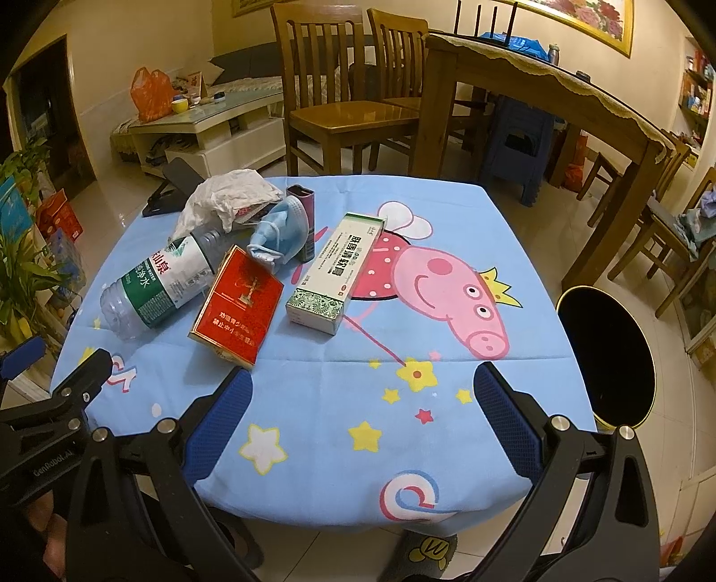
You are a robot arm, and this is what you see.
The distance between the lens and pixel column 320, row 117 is 728 mm.
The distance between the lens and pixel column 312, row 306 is 186 mm.
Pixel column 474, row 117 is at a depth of 968 mm.
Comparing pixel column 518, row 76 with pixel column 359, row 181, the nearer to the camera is pixel column 359, row 181.
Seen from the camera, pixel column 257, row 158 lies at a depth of 1288 mm.
